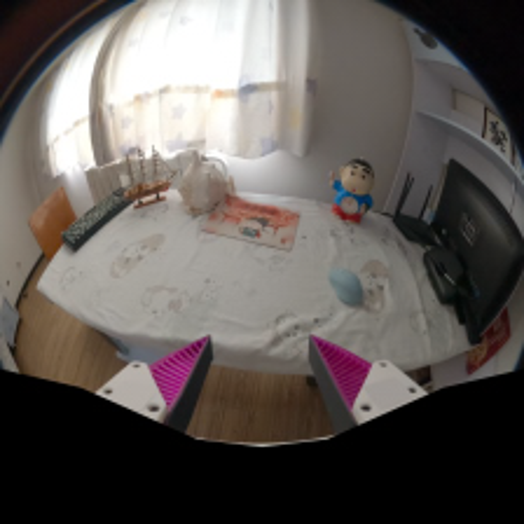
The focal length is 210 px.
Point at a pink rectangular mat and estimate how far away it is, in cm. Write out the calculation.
Location: (251, 223)
Edges: (214, 212), (296, 231)
Span in the image = √((296 − 214)² + (231 − 212)²) = 84 px
Real span ≈ 26.1 cm
Depth = focal length × real span / span in the image = 210 × 26.1 / 84 = 65.2 cm
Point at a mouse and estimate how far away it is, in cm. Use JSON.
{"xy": [352, 284], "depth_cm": 42.0}
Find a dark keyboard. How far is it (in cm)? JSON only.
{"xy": [99, 221], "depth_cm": 51.6}
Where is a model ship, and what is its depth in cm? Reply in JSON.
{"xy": [146, 178], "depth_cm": 61.7}
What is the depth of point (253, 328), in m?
0.370
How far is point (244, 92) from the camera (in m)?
0.549
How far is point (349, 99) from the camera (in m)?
0.591
